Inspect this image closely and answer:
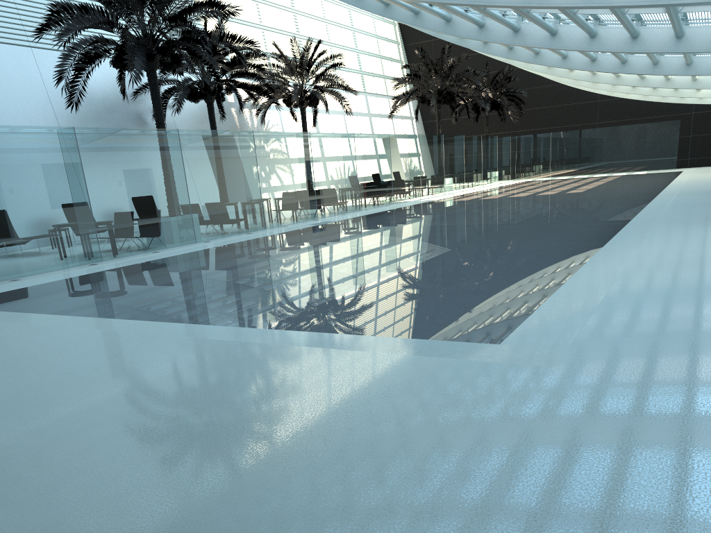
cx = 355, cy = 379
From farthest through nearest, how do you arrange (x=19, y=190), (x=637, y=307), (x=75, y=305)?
(x=19, y=190)
(x=75, y=305)
(x=637, y=307)

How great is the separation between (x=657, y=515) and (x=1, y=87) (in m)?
20.8

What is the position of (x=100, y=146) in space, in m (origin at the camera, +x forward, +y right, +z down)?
(12.49, -5.27, -4.81)

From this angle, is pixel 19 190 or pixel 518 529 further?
pixel 19 190

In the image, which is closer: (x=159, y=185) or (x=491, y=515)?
(x=491, y=515)

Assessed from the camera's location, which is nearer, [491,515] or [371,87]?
[491,515]

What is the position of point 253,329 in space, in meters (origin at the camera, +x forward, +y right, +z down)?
(6.13, -1.03, -0.50)

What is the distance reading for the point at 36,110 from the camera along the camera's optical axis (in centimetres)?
1818

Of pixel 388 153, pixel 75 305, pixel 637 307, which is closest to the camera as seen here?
pixel 637 307

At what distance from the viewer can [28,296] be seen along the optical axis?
30.7ft

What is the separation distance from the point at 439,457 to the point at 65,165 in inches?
459

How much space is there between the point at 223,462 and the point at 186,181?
13.0 meters

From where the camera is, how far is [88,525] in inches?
106

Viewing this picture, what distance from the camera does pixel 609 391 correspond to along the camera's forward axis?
3.70 meters

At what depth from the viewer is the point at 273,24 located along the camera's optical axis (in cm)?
2882

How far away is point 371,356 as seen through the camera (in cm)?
478

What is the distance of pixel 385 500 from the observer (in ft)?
8.82

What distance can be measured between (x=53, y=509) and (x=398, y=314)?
4.08m

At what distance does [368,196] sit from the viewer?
22.5 meters

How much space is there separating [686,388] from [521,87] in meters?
40.4

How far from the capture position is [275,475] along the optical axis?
2995 millimetres

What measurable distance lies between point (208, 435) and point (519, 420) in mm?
1784

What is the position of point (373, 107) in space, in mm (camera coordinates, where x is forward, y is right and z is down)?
(36317, 1062, -16277)
